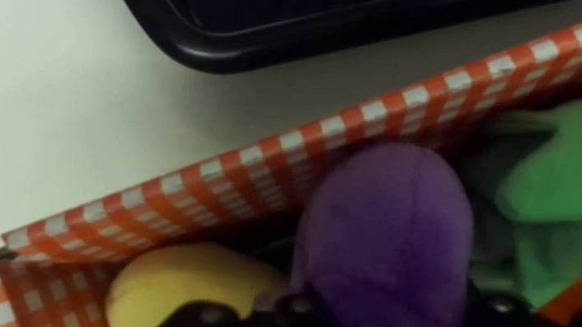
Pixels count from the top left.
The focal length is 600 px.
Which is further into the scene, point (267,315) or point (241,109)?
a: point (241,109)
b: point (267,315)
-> a
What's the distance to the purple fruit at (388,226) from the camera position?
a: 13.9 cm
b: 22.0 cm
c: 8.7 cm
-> a
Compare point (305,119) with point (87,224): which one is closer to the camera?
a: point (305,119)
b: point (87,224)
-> b
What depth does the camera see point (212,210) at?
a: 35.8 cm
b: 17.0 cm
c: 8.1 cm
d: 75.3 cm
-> b
